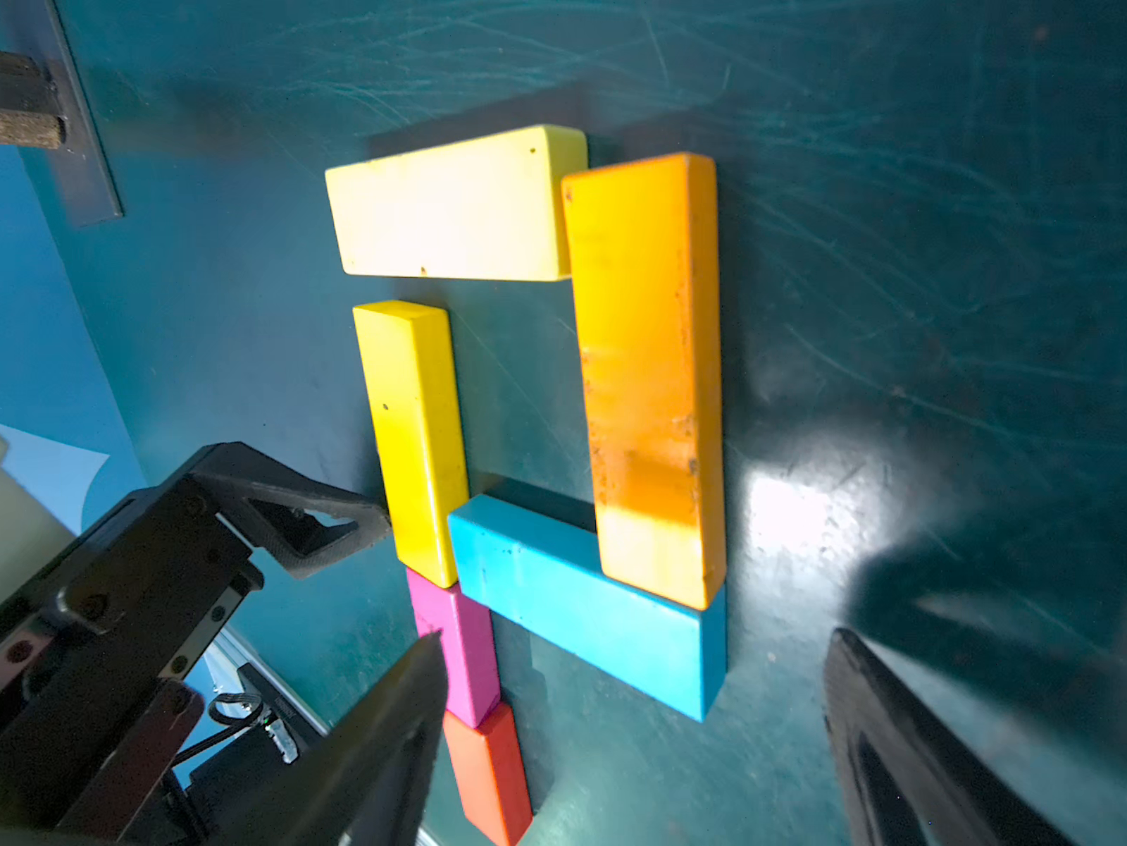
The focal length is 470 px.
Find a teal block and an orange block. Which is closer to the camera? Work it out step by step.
Teal block: pixel (527, 562), depth ~ 13.7 cm
Orange block: pixel (485, 750), depth ~ 18.6 cm
Comparison: 13.7 < 18.6
Closer to the camera: teal block
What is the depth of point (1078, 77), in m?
0.063
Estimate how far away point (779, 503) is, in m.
0.104
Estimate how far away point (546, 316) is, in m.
0.127
